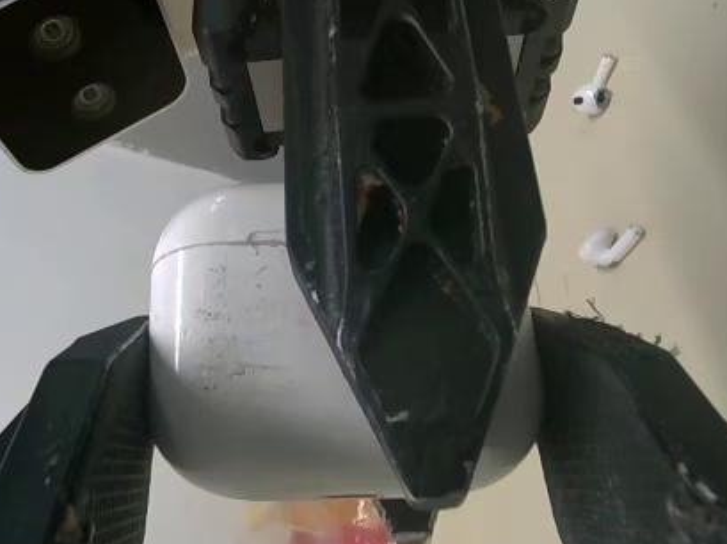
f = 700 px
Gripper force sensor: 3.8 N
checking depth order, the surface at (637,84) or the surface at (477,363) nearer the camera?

surface at (477,363)

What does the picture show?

A black gripper is around a white earbud case, with two loose earbuds on the pale surface beside it.

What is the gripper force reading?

3.8 N

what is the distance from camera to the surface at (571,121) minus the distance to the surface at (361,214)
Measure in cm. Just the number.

32.6

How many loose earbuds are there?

Two

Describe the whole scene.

A black robotic gripper holds a scuffed, rounded white case in the middle of the view. Two white earbuds lie on a pale surface to the right, and part of a black object with two round recesses shows at the top left. Something blurry in red and yellow is visible at the bottom.

